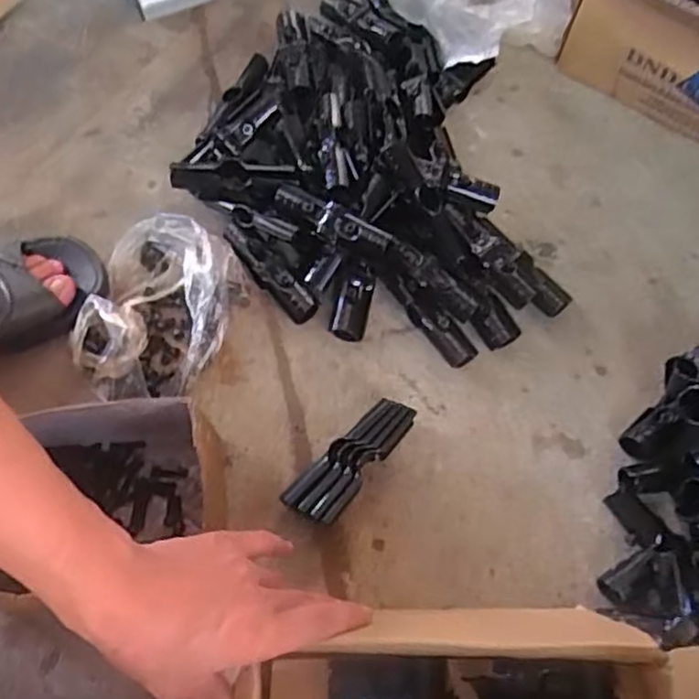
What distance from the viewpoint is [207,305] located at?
2.147 feet

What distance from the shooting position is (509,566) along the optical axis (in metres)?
0.602

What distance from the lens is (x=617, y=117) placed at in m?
0.835

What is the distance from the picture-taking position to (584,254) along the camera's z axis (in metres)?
0.740

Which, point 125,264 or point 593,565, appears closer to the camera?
point 593,565

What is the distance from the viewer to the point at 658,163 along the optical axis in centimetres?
81.2

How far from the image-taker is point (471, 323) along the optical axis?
67.2 cm

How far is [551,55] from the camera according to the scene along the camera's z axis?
87.3 centimetres

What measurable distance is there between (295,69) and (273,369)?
1.152 ft

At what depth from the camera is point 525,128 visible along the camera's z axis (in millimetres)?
814

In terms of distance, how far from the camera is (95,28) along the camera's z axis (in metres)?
0.876

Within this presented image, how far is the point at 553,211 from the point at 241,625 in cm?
55.3

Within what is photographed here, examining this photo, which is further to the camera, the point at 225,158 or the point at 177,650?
the point at 225,158

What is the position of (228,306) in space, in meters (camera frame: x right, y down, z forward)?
(-0.121, -0.043, 0.684)

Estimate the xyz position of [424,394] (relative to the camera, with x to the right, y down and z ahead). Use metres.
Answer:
(0.073, 0.044, 0.664)

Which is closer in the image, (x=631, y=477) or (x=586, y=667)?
(x=586, y=667)

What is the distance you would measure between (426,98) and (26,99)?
18.52 inches

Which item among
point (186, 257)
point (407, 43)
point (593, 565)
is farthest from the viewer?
point (407, 43)

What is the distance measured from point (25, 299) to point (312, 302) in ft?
0.891

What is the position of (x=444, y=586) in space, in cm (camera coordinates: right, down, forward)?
(8.2, 20.5, 59.2)

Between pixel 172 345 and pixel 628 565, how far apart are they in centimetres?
46.1

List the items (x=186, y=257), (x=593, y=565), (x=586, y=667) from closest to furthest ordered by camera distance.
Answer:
(x=586, y=667) < (x=593, y=565) < (x=186, y=257)

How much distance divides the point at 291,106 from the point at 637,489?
52.3cm
